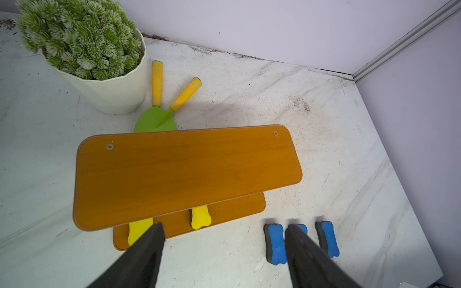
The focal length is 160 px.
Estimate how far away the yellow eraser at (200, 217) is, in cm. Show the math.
Actual size ≈ 3.6 cm
Opposite edges: (190, 220), (210, 215)
Apparent size = √((210 - 190)² + (220 - 215)²) = 21 px
Depth = focal length × actual size / apparent size = 160 × 3.6 / 21 = 27.4 cm
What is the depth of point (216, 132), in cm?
24.0
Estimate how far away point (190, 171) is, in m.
0.209
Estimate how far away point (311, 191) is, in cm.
43.8
